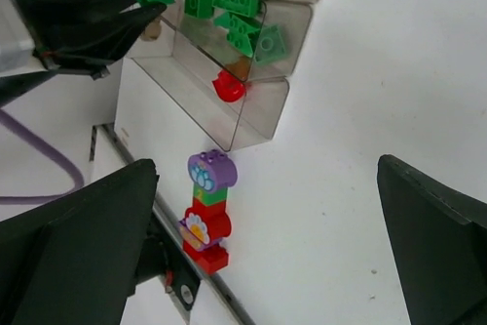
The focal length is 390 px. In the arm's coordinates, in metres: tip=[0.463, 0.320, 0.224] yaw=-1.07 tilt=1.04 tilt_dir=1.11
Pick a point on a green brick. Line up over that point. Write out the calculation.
Green brick: at (198, 0)
Spot straight below the gripper: (451, 123)
Offset right in the image ≈ -0.287 m
Offset up in the image ≈ 0.128 m
Image right, in the arm's axes = (cos(yaw), sin(yaw)) = (cos(-1.07), sin(-1.07)) = (0.480, -0.877)
Image up, in the arm's axes = (-sin(yaw), cos(yaw)) = (0.877, 0.480)
Move = offset right × image right + offset up × image up = -0.287 × (0.480, -0.877) + 0.128 × (0.877, 0.480) = (-0.026, 0.313) m
Goal = tip + move = (0.463, 0.320) + (-0.026, 0.313) = (0.437, 0.633) m
Length of the move = √((-0.026)² + 0.313²) = 0.314 m
Lined up before moving (within 0.02 m)? 0.314 ≥ 0.02, so no
